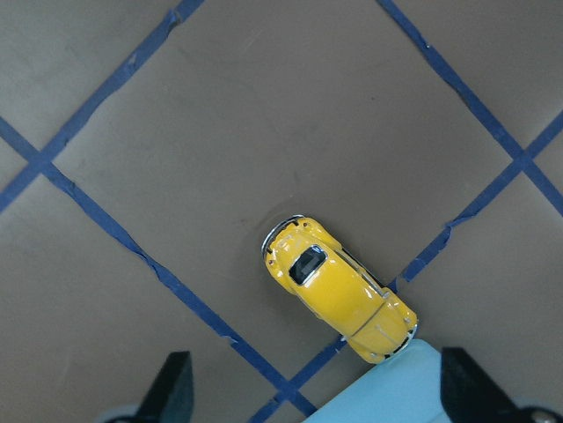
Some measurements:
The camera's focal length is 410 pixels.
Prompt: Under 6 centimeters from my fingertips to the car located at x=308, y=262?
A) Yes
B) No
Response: B)

